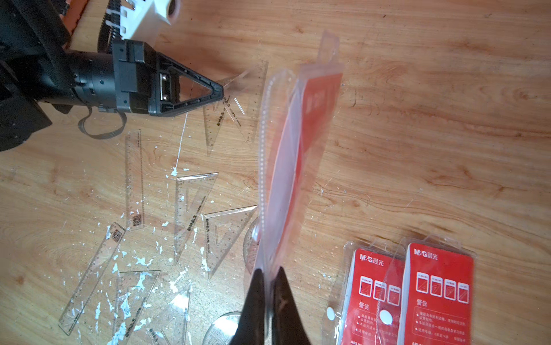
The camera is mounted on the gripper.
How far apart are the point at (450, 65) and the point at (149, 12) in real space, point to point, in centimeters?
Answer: 39.7
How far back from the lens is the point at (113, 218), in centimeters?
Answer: 32.0
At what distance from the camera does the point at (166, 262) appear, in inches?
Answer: 11.4
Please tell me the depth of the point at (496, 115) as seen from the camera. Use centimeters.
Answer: 25.4
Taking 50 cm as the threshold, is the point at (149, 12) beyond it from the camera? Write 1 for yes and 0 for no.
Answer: 0
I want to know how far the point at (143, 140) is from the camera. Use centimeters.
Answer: 34.0
